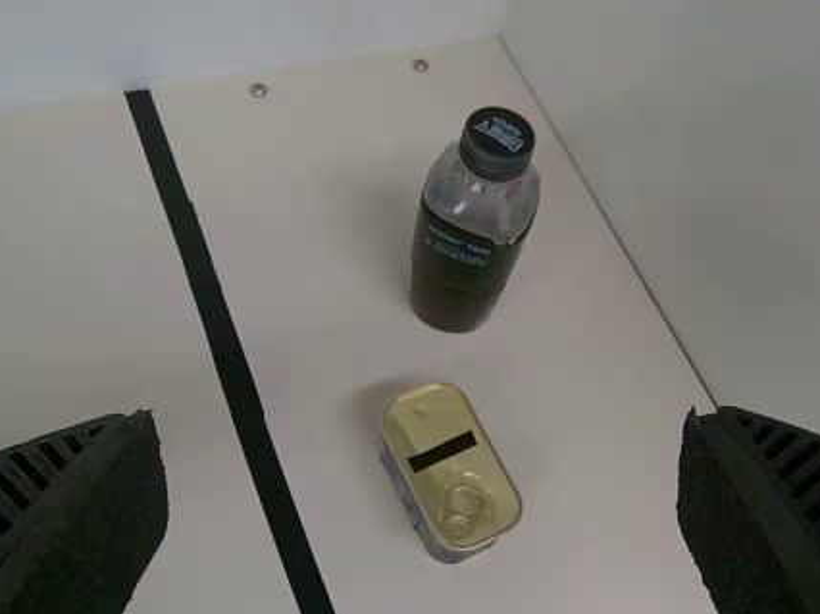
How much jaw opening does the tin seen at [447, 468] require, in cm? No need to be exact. Just about 6 cm.
